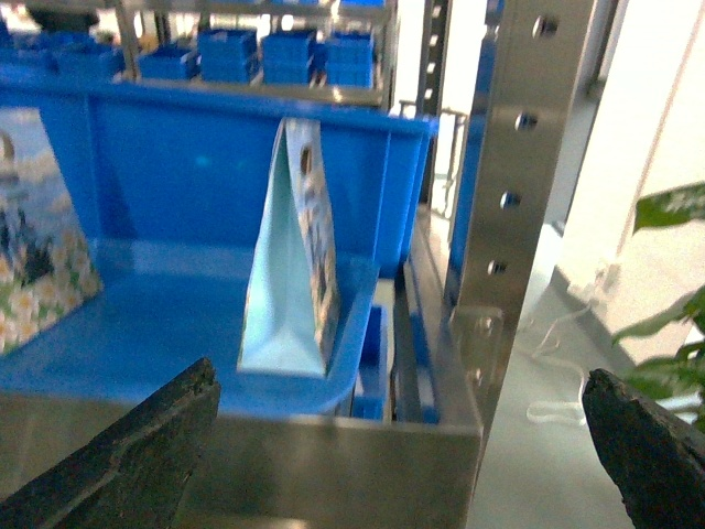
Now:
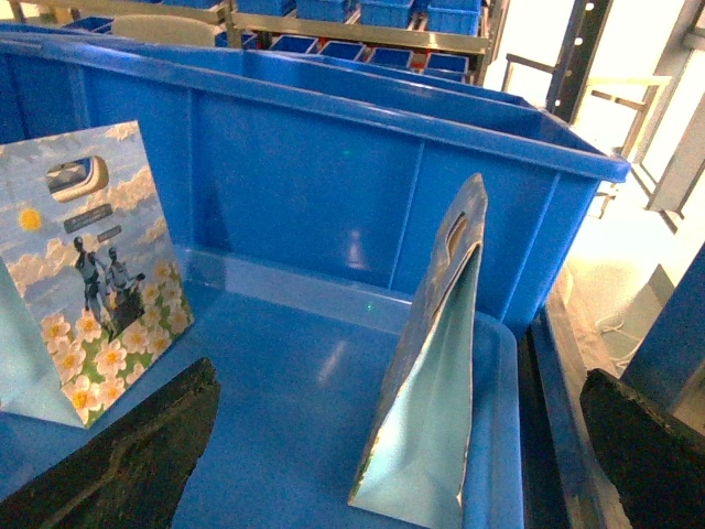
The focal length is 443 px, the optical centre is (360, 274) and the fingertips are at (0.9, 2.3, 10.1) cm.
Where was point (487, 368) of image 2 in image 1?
[357, 286]
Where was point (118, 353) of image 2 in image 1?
[31, 298]
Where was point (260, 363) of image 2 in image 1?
[165, 310]
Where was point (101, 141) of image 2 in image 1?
[5, 122]
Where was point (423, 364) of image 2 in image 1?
[271, 230]
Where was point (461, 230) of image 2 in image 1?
[308, 159]
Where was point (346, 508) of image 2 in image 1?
[237, 375]
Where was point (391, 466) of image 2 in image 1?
[266, 329]
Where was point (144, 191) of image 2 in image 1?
[49, 171]
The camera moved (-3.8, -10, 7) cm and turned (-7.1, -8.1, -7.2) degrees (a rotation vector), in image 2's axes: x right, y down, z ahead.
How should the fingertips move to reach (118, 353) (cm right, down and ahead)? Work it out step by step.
Same point in image 1: (31, 298)
Lens distortion: small
Corrected for the turn = (31, 298) rotated by (7.1, 8.1, 7.2) degrees = (121, 209)
Disparity in y = 209 - 353 = -144 px
Pixels from centre = 209 - 274 = -65 px
Depth = (focal length * move down - pixels from centre * move ahead) / disparity = (443 * (-10) - (-65) * 7) / (-144) = (-4430 - (-455)) / (-144) = -3975 / (-144) = 27.6 cm
Right of the camera = (x - centre x) * depth / focal length = (118 - 360) * 27.6 / 443 = -15.1 cm
Down from the camera = (y - centre y) * depth / focal length = (353 - 274) * 27.6 / 443 = 4.9 cm
Offset = (right, down, depth) - fingertips = (-15.1, 4.9, 27.6) - (0.9, 2.3, 10.1) = (-16.0, 2.6, 17.5) cm
Between the fingers? no
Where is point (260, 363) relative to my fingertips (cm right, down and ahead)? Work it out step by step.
Same point in image 1: (165, 310)
Lens distortion: small
Corrected for the turn = (165, 310) rotated by (7.1, 8.1, 7.2) degrees = (236, 235)
Disparity in y = 235 - 363 = -128 px
Pixels from centre = 235 - 274 = -39 px
Depth = (focal length * move down - pixels from centre * move ahead) / disparity = (443 * (-10) - (-39) * 7) / (-128) = (-4430 - (-273)) / (-128) = -4157 / (-128) = 32.5 cm
Right of the camera = (x - centre x) * depth / focal length = (260 - 360) * 32.5 / 443 = -7.3 cm
Down from the camera = (y - centre y) * depth / focal length = (363 - 274) * 32.5 / 443 = 6.5 cm
Offset = (right, down, depth) - fingertips = (-7.3, 6.5, 32.5) - (0.9, 2.3, 10.1) = (-8.2, 4.2, 22.4) cm
Between the fingers? no
